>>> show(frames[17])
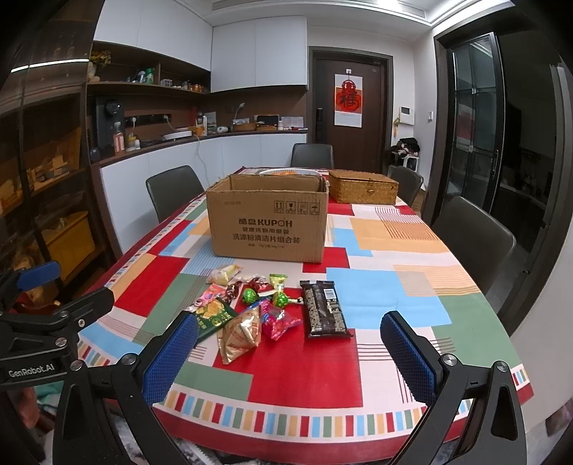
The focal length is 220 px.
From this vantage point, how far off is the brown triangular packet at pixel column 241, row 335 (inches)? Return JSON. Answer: {"estimate_in": 10.1}
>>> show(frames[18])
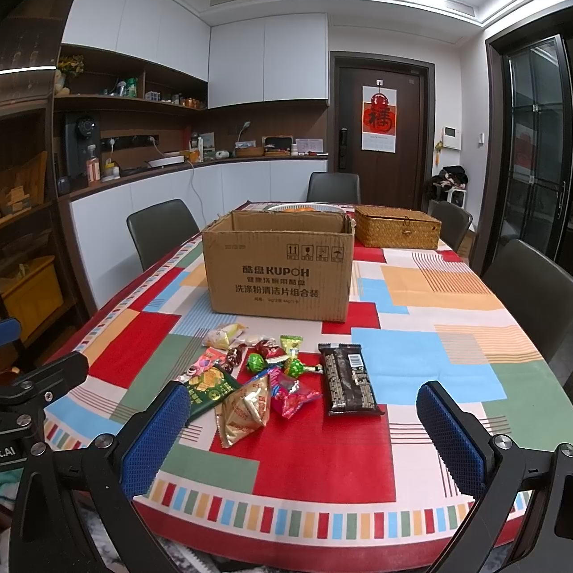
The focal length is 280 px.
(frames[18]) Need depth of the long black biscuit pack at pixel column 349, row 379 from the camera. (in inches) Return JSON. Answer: {"estimate_in": 12.6}
